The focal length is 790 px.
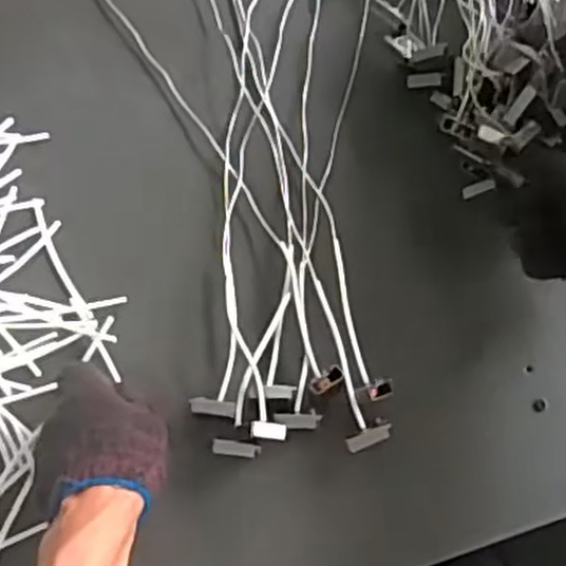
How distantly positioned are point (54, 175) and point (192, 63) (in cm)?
15.9

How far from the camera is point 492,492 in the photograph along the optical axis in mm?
598

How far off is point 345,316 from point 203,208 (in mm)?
164

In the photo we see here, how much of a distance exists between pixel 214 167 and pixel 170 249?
0.082 m

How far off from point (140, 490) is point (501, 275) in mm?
327

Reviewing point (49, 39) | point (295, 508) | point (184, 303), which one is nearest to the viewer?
point (295, 508)

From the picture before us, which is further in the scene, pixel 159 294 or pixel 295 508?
pixel 159 294

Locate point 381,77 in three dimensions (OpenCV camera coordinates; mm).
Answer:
(91, -185, 717)

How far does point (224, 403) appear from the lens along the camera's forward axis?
62.2 cm

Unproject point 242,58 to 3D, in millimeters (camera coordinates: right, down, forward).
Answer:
(-34, -205, 745)

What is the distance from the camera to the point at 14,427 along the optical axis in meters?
0.651

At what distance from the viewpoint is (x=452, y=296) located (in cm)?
64.7

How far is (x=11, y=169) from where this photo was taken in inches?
28.97

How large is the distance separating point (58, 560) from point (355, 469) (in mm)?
227

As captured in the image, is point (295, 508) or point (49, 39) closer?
point (295, 508)

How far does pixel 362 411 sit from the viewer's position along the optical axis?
0.601 m

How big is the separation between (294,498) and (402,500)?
0.084 m

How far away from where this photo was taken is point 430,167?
2.202 ft

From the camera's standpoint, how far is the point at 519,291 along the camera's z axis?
639mm

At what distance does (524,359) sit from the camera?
629 millimetres

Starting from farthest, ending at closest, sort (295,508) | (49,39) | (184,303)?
(49,39)
(184,303)
(295,508)

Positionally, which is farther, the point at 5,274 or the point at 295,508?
the point at 5,274

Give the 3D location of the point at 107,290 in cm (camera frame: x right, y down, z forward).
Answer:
(-14.3, 0.8, 69.3)
